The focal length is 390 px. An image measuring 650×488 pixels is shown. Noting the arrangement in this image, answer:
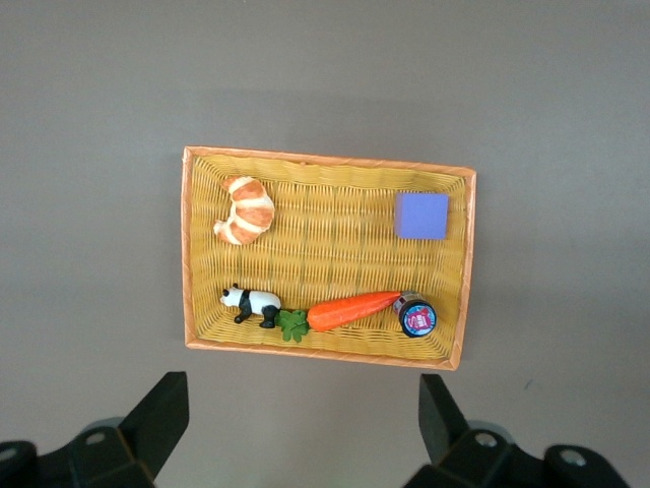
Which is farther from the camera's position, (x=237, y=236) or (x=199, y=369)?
(x=199, y=369)

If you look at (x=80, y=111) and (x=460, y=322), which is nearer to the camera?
(x=460, y=322)

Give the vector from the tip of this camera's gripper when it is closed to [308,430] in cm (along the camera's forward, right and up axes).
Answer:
(48.2, -2.3, -23.8)

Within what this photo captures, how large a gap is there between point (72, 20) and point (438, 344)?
0.709 m

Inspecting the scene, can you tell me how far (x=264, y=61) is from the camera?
568 mm

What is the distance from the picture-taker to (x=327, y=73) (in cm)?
56.9

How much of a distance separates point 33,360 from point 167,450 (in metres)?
0.672

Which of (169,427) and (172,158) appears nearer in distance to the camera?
(169,427)

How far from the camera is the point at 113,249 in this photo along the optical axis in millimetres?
611

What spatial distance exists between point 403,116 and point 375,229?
170mm

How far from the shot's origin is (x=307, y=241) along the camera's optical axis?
597mm

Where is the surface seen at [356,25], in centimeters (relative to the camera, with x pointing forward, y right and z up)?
(55.9, 4.1, 31.8)

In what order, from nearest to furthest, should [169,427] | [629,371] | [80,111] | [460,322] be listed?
[169,427]
[460,322]
[80,111]
[629,371]

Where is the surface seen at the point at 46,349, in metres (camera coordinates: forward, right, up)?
(0.636, -0.460, -0.164)

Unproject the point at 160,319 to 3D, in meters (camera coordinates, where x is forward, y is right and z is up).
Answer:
(0.625, -0.267, -0.114)

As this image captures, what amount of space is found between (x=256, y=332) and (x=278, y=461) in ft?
0.798

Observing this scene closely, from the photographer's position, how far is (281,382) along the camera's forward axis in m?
0.636

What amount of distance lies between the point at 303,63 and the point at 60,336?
0.574 meters

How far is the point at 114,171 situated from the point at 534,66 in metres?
0.639

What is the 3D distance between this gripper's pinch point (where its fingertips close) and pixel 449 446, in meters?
0.069

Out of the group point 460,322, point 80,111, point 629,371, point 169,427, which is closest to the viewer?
point 169,427

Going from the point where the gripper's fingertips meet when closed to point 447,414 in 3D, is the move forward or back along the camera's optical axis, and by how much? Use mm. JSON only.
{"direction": "back", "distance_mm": 45}

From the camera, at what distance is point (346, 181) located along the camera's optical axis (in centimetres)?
56.9

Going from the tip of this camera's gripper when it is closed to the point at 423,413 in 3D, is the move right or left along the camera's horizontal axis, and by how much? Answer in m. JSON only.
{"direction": "right", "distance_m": 0.045}

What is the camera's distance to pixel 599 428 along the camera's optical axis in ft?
2.085

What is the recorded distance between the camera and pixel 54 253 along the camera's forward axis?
0.614 m

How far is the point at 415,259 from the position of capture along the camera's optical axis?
596 mm
